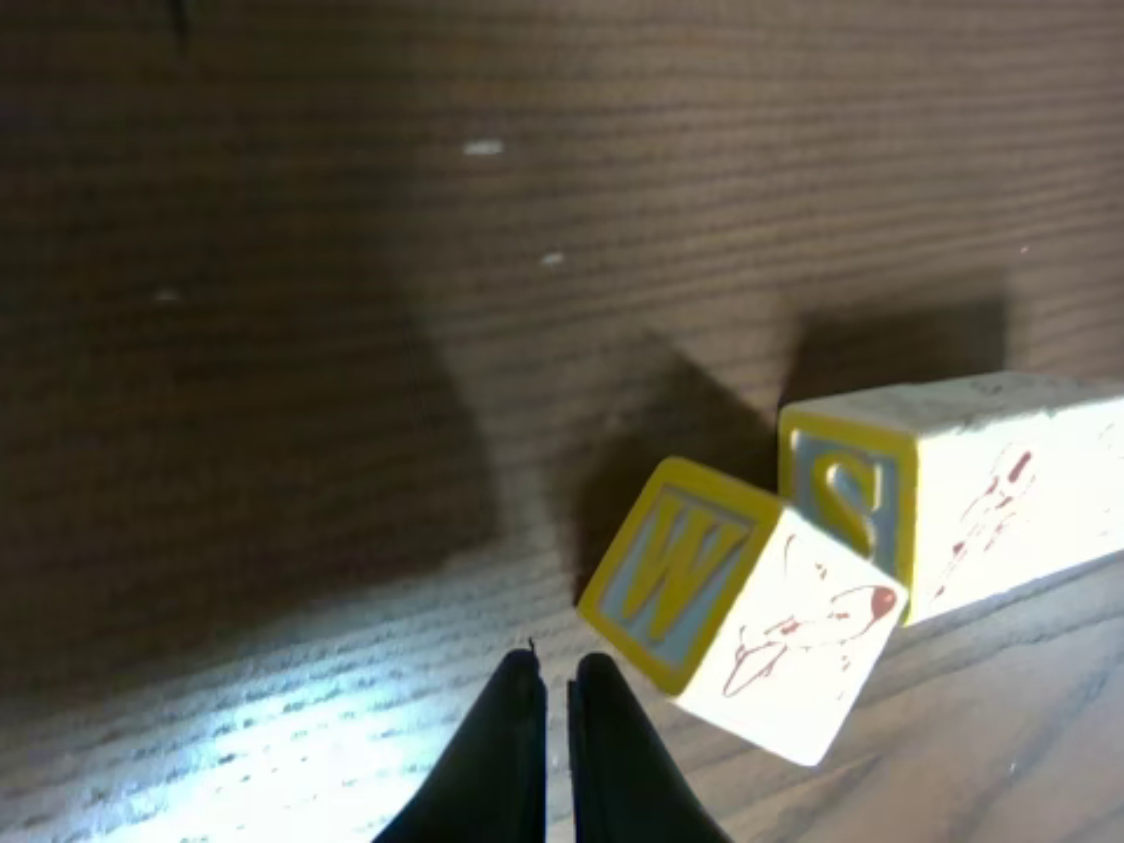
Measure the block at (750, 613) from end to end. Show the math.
Actual size ≈ 4.0 cm
Edge pixels: (617, 538), (863, 678)
Size in pixels = √((863 − 617)² + (678 − 538)²) = 283 px
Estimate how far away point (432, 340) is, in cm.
10.4
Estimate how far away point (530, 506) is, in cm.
11.6
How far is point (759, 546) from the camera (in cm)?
9.8
